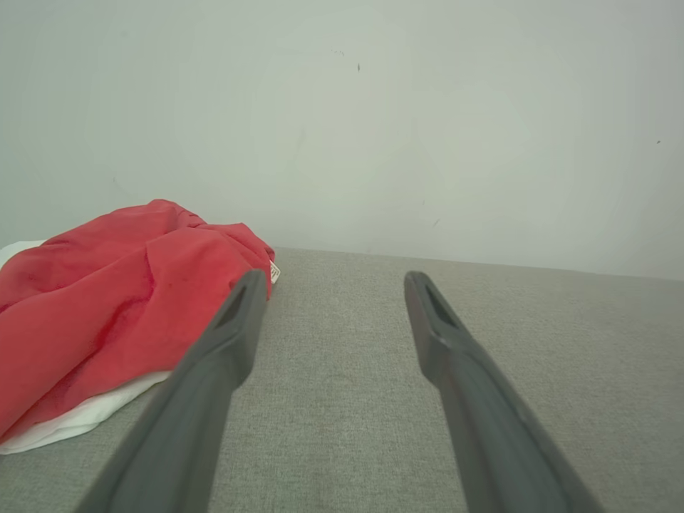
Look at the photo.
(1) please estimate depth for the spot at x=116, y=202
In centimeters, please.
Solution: 61.2
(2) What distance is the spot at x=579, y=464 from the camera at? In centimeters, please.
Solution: 22.5
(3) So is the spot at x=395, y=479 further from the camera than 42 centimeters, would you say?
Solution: No
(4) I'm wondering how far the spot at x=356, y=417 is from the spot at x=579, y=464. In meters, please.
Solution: 0.152
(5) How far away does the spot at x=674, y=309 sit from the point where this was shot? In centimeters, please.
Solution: 44.8
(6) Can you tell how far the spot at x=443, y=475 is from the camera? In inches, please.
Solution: 8.2
